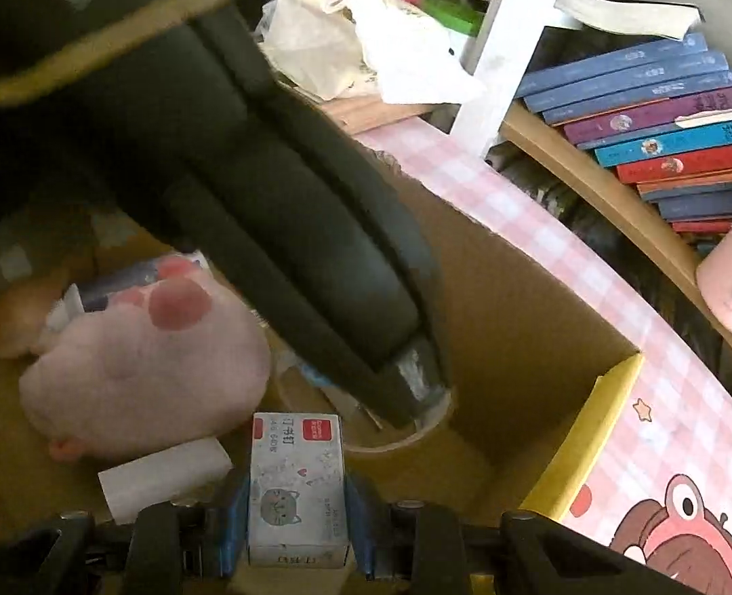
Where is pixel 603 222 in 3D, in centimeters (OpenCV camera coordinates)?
(28.3, -9.4, 55.0)

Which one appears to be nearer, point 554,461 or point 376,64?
point 554,461

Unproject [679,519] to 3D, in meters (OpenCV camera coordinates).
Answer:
(0.227, 0.143, 0.280)

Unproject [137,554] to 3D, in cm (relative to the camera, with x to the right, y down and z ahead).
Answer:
(-3.5, 4.0, 6.6)

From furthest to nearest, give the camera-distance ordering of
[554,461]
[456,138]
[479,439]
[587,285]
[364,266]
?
[456,138]
[587,285]
[479,439]
[554,461]
[364,266]

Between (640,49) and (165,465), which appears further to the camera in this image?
(640,49)

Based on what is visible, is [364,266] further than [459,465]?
No

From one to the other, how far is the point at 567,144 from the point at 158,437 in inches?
19.28

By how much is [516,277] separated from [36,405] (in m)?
0.201

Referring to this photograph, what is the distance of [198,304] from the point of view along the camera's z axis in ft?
0.554

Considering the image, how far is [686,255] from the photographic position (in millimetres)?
439

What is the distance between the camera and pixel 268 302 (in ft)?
0.176

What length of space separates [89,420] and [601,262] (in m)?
0.435

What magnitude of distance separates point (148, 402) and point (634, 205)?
483 mm

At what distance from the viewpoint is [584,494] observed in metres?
0.271

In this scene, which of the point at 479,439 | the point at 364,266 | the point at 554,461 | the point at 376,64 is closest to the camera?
the point at 364,266

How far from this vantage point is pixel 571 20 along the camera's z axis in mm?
430

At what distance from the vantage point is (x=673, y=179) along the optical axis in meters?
0.441

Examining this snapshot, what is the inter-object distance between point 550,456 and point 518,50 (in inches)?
14.95

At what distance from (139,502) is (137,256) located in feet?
0.469

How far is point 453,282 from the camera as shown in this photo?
0.224m

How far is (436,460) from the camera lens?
25.3 cm

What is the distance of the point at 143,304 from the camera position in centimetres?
17.1
